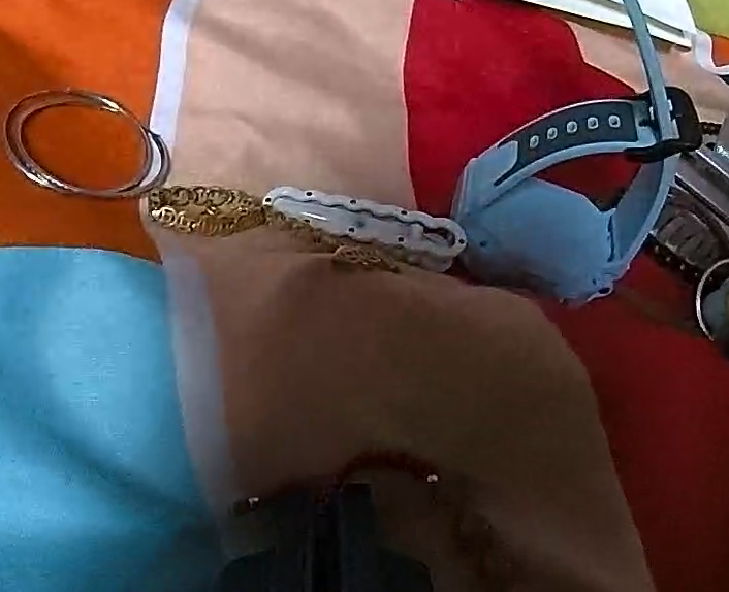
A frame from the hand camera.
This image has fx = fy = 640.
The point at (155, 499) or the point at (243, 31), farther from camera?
the point at (243, 31)

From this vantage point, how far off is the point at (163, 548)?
9.7 cm

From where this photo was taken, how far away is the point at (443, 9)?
22.3 cm

